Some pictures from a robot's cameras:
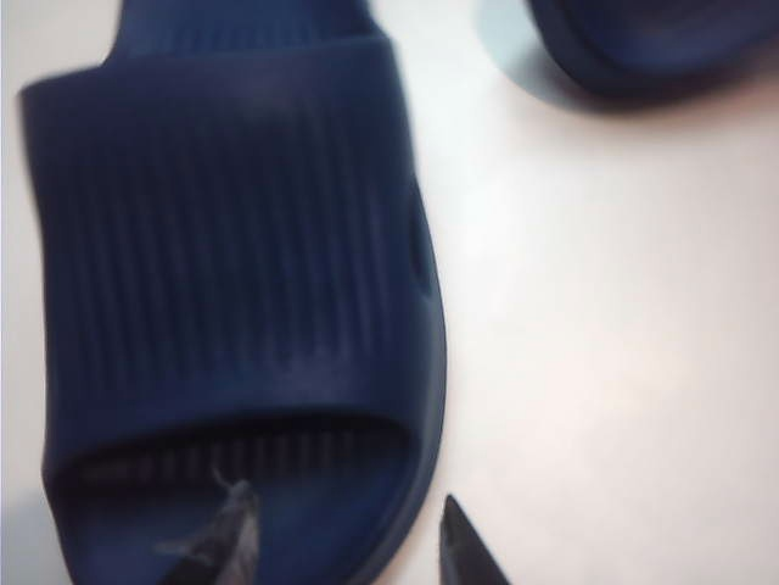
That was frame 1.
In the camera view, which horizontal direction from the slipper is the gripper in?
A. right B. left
B.
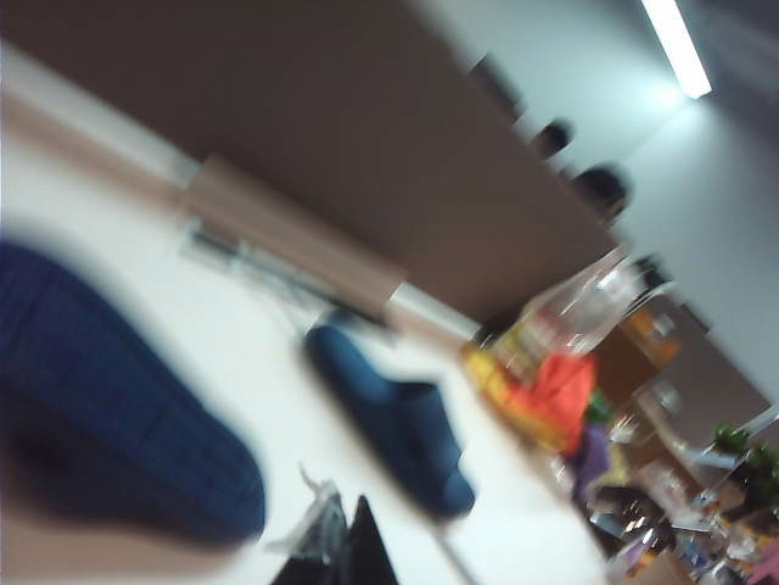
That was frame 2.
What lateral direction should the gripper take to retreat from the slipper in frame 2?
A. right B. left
A.
